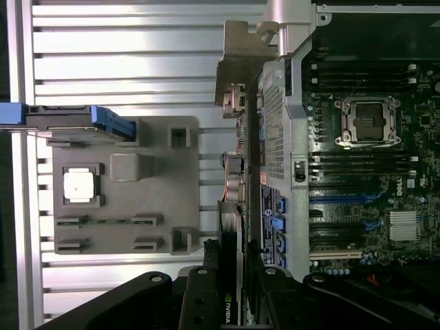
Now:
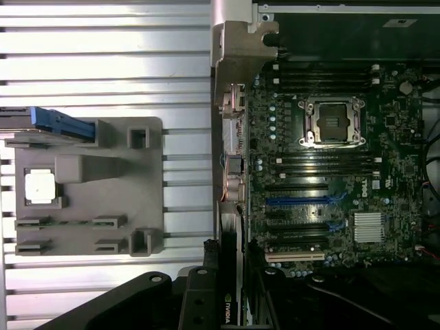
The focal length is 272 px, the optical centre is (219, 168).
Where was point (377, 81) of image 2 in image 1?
[414, 81]
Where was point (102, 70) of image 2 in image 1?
[138, 69]
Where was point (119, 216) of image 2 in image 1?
[157, 215]
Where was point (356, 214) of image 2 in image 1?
[391, 213]
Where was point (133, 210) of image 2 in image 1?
[169, 209]
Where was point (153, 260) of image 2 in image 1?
[192, 258]
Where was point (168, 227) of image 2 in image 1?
[203, 225]
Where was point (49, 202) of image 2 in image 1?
[88, 201]
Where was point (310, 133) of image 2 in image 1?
[346, 132]
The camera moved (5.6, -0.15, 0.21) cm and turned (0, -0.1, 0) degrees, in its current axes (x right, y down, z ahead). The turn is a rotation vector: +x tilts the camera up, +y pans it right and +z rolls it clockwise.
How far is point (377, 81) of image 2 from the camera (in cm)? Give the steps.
Same point in image 1: (414, 81)
Lens distortion: small
Corrected for the turn = (414, 81) rotated by (0, 0.1, 0) degrees = (415, 81)
Parallax in x = 415 - 377 = 38 px
Pixels from centre = 415 - 219 = 196 px
Depth = (focal length * move right - pixels from centre * move ahead) / parallax = (272 * 5.6 - 196 * 0.21) / 38 = (1523.2 - 41.16) / 38 = 1482.04 / 38 = 39.0 cm
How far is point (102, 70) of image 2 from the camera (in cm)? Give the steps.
Same point in image 1: (138, 69)
Lens distortion: small
Corrected for the turn = (138, 69) rotated by (0, 0.1, 0) degrees = (139, 69)
Parallax in x = 139 - 102 = 37 px
Pixels from centre = 139 - 219 = -80 px
Depth = (focal length * move right - pixels from centre * move ahead) / parallax = (272 * 5.6 - (-80) * 0.21) / 37 = (1523.2 - (-16.8)) / 37 = 1540 / 37 = 41.6 cm
